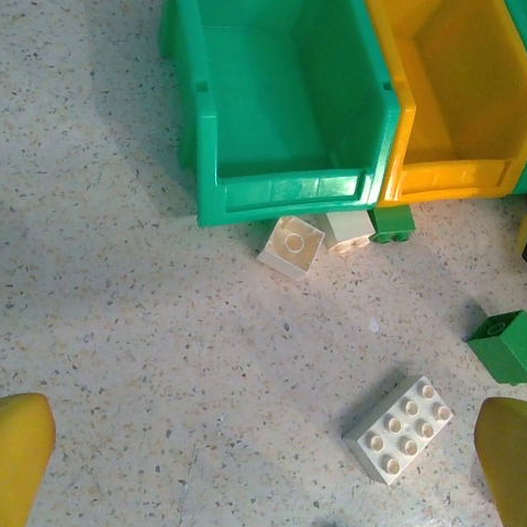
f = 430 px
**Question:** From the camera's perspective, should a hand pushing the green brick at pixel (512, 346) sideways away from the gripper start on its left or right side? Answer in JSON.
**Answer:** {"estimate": "left"}

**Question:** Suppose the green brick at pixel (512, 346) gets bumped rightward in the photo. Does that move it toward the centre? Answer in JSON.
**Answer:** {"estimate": "no"}

